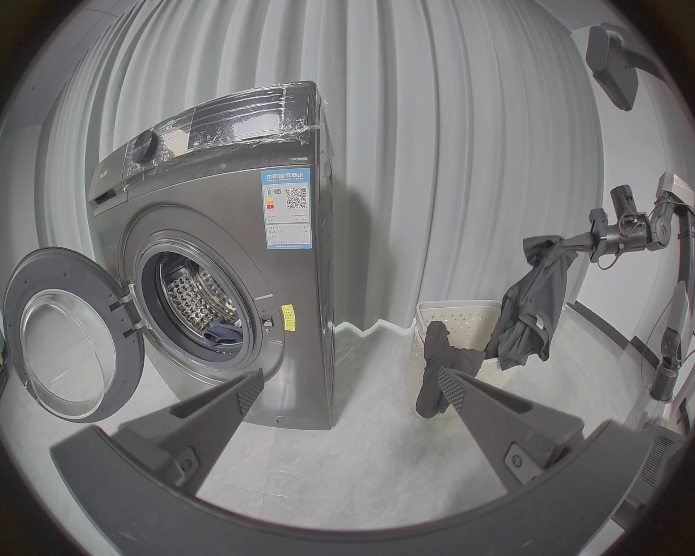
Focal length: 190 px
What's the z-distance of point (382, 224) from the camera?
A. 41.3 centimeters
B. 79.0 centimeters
B
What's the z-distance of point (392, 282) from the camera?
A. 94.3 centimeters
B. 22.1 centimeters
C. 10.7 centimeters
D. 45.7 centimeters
A
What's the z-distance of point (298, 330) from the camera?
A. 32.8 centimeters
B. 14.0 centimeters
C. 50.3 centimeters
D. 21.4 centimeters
A
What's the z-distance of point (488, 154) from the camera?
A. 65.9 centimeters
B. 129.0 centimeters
A
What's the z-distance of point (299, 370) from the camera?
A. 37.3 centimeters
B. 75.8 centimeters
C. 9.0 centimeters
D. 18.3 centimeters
A
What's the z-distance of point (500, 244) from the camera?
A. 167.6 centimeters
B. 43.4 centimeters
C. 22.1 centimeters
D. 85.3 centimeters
D
